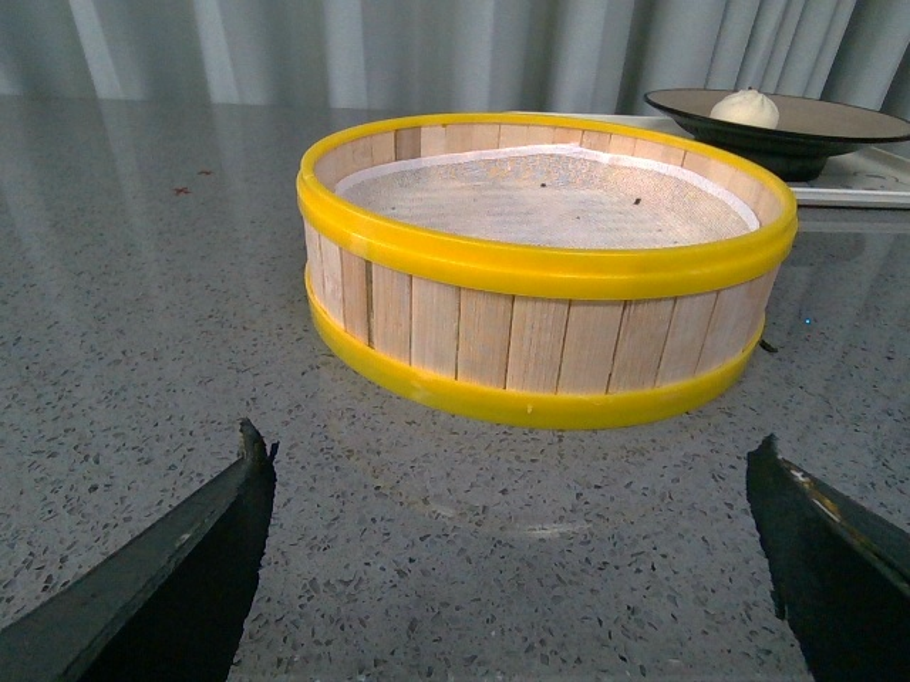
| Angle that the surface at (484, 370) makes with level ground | 90° |
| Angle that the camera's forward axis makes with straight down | 58° |
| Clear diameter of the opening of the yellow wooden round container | 8 inches |
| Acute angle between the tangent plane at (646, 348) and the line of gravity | 1° |
